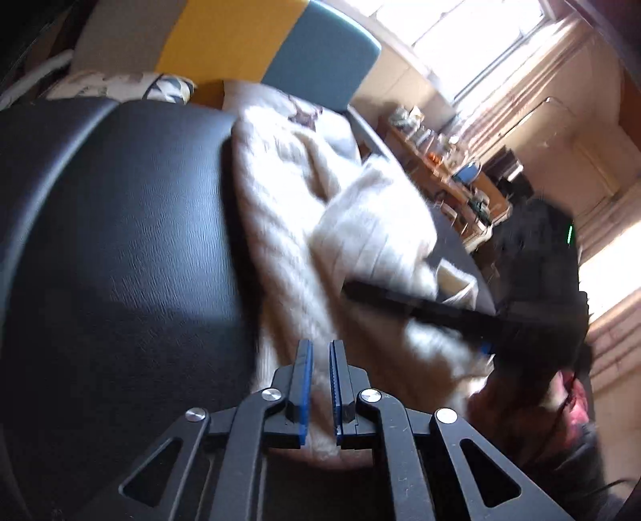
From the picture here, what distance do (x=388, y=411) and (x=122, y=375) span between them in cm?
13.7

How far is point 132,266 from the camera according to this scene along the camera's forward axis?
0.13 meters

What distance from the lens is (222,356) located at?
142 mm

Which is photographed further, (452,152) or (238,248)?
(452,152)

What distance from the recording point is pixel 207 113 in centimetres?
27.3

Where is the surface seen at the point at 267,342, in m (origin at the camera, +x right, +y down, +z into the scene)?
(-0.035, 0.041, 0.160)

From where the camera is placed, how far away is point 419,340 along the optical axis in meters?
0.15

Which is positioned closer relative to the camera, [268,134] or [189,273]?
[189,273]

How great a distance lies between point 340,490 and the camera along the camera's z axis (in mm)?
126

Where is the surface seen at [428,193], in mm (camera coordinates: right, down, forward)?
(617, -500, 1254)

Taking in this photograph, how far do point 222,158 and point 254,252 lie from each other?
0.461ft

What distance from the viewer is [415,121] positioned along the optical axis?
3.523 ft

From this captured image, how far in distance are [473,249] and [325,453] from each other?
260.4 cm

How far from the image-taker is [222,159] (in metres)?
0.24

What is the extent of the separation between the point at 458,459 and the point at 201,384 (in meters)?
0.13

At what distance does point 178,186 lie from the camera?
0.608 feet

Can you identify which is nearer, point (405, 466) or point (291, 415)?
point (405, 466)
